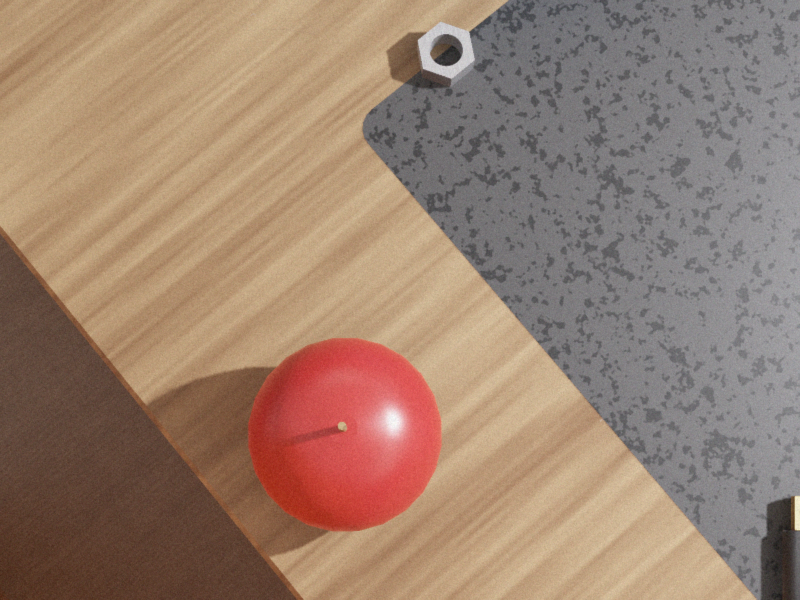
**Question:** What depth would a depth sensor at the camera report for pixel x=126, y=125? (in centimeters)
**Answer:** 50.4 centimeters

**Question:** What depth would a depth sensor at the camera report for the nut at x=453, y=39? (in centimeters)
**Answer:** 50.4 centimeters

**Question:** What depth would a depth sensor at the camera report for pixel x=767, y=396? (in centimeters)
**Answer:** 49.1 centimeters

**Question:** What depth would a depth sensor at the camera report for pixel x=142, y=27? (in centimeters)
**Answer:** 51.0 centimeters

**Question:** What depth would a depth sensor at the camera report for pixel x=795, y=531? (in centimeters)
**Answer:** 47.3 centimeters

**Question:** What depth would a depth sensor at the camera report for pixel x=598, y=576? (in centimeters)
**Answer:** 48.0 centimeters

